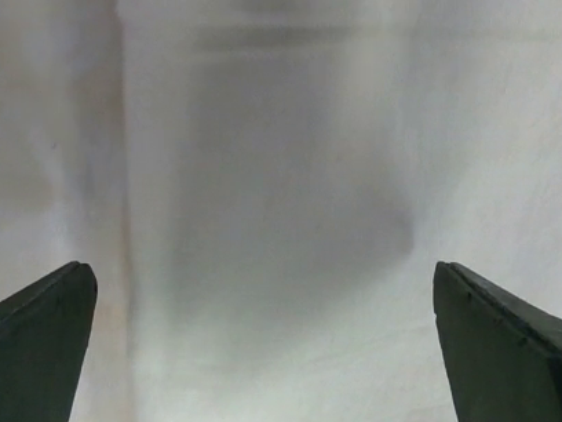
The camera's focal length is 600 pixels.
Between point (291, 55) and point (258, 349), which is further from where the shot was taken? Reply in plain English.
Seen from the camera, of point (258, 349) and point (291, 55) the further one is point (258, 349).
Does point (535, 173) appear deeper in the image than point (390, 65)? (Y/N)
Y.
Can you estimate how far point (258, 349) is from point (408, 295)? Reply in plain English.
The Euclidean distance from point (408, 295) to point (258, 349) measures 5.5 cm.
